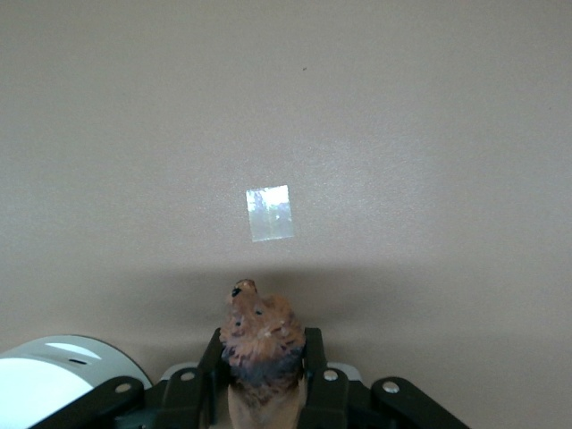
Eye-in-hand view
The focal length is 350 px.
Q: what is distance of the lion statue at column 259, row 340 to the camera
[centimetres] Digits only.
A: 12.1
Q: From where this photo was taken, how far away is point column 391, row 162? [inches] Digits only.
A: 7.7
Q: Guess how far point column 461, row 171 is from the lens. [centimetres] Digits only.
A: 19.5
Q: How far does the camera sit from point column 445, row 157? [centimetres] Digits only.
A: 19.6
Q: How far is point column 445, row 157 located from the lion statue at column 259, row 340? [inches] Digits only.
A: 5.8
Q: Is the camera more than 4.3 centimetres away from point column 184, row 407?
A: yes
